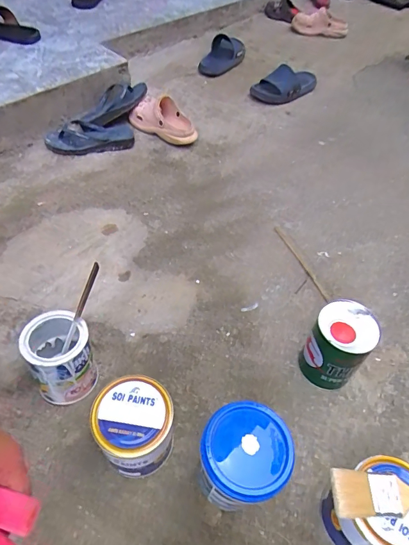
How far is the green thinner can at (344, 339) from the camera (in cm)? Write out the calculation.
Edge pixels: (364, 306), (308, 381)
Actual size: about 16.0 cm
Size in the image = sqrt((364 - 308)^2 + (381 - 306)^2) = 94 px
Focal length: about 390 px
Distance = focal length * actual size / size in the image = 390 * 16.0 / 94 = 66.4 cm
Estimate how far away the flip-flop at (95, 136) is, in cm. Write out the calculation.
Edge pixels: (44, 138), (134, 138)
Actual size: about 26.1 cm
Size in the image = 134 - 44 = 90 px
Distance = focal length * actual size / size in the image = 390 * 26.1 / 90 = 113.1 cm
